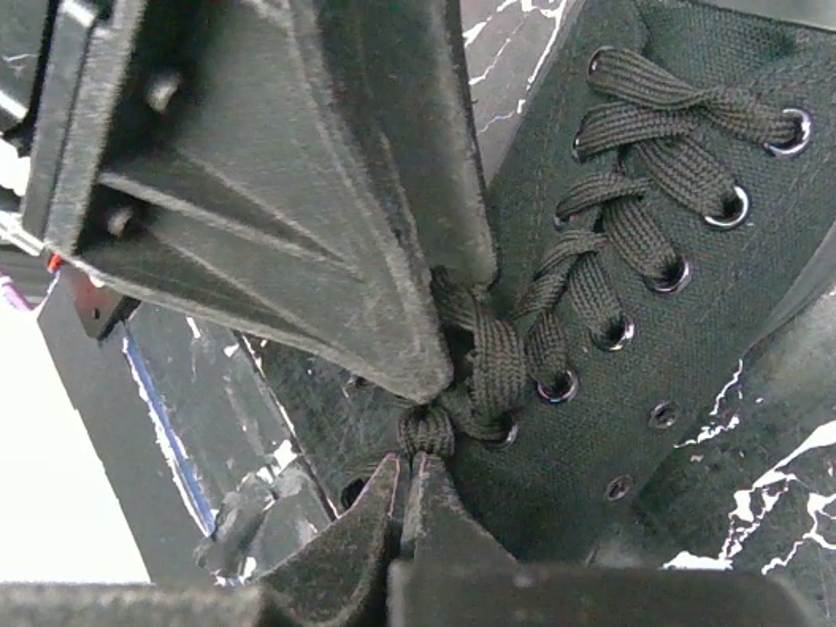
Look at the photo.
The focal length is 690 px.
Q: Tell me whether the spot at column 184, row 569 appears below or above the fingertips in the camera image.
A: below
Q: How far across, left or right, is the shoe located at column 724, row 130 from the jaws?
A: right: 62 millimetres
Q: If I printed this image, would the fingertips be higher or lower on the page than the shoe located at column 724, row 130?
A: lower
